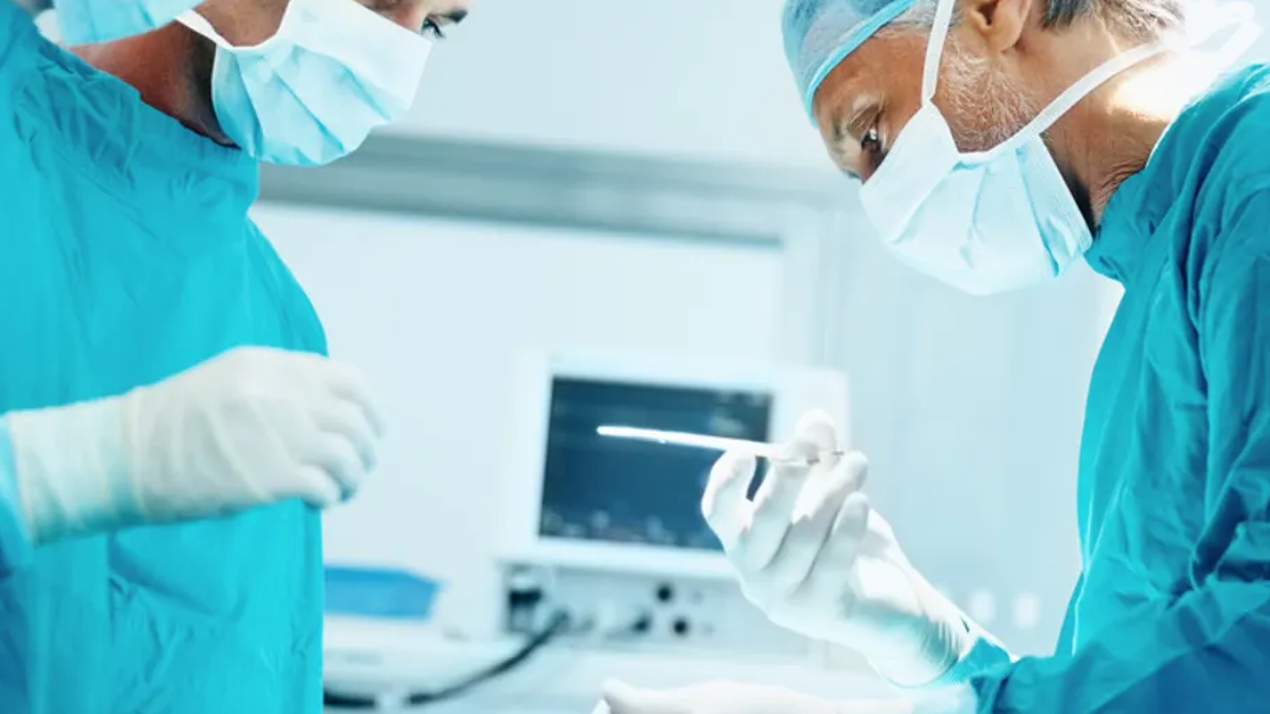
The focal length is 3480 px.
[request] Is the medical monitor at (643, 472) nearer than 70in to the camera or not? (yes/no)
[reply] no
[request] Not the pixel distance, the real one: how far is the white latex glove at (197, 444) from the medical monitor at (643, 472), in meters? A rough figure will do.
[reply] 1.71m
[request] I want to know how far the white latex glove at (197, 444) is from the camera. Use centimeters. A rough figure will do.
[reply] 165cm
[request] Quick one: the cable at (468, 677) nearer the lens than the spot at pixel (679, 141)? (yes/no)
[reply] yes
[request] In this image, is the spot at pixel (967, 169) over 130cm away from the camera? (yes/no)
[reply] yes
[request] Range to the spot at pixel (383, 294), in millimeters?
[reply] 3776mm
